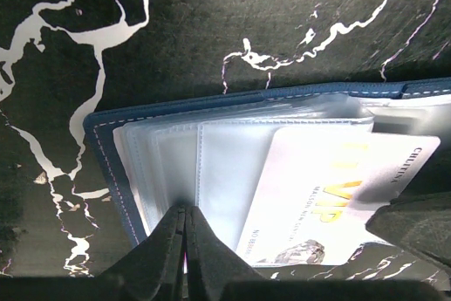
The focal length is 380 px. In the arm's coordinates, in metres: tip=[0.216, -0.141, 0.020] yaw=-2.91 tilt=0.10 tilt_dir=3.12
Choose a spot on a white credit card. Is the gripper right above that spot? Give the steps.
White credit card: at (336, 174)
Spot straight below the gripper: (180, 185)
Gap right in the image ≈ 0.056 m
Gap up in the image ≈ 0.019 m
Image right, in the arm's axes = (cos(yaw), sin(yaw)) = (cos(-2.91), sin(-2.91)) = (-0.973, -0.230)
Image up, in the arm's axes = (-sin(yaw), cos(yaw)) = (0.230, -0.973)
Move = gap right × image right + gap up × image up = 0.056 × (-0.973, -0.230) + 0.019 × (0.230, -0.973) = (-0.050, -0.031) m
Target = tip + move = (0.216, -0.141) + (-0.050, -0.031) = (0.166, -0.172) m
Distance to move = √((-0.050)² + (-0.031)²) = 0.059 m
Lined up (within 0.02 m)? 0.059 ≥ 0.02, so no
